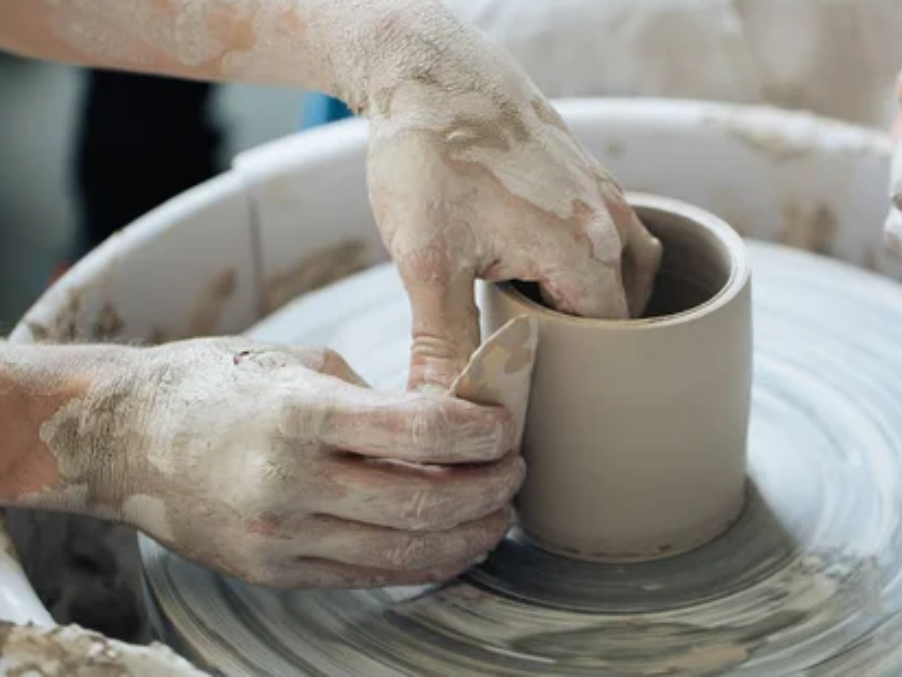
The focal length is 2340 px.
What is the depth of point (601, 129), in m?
1.07
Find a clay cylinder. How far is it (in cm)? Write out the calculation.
Position in the image: (641, 400)
Opposite edges: (592, 557), (697, 208)
Size in pixels = sqrt((697 - 592)**2 + (557 - 208)**2) = 364 px
Real size ~ 13.0 cm
Distance = focal length * real size / size in pixels = 2340 * 13.0 / 364 = 83.6 cm
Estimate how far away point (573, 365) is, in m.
0.81
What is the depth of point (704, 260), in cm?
87.8
